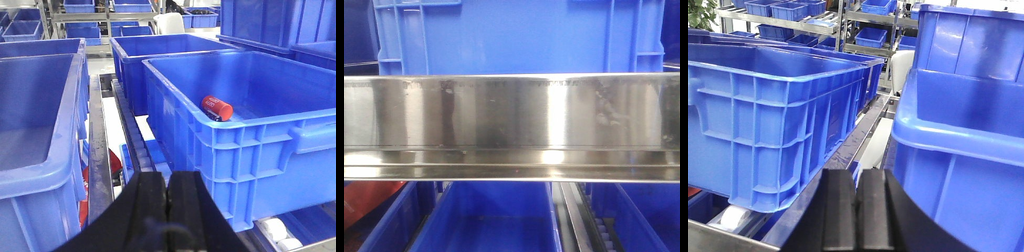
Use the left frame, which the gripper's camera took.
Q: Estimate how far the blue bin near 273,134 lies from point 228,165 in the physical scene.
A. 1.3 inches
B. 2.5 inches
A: B.
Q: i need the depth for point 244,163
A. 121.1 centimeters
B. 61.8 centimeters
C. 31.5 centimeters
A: C.
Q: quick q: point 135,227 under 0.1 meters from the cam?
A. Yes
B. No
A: A.
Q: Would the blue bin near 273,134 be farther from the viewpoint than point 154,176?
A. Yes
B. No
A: A.
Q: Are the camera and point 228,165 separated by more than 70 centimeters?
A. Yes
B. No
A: B.
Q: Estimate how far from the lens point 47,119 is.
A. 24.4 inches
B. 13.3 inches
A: A.
